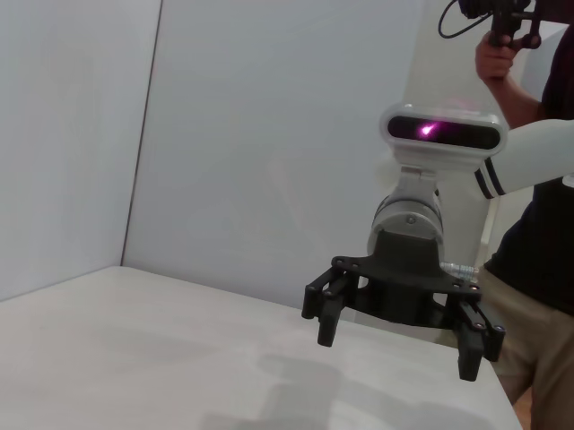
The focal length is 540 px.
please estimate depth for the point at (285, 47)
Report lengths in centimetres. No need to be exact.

81 centimeters

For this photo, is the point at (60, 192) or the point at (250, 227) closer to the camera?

The point at (60, 192)

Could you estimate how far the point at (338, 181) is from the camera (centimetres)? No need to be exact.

83 centimeters

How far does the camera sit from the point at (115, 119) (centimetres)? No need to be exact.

77 centimeters

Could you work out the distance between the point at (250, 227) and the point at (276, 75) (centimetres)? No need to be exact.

24 centimeters

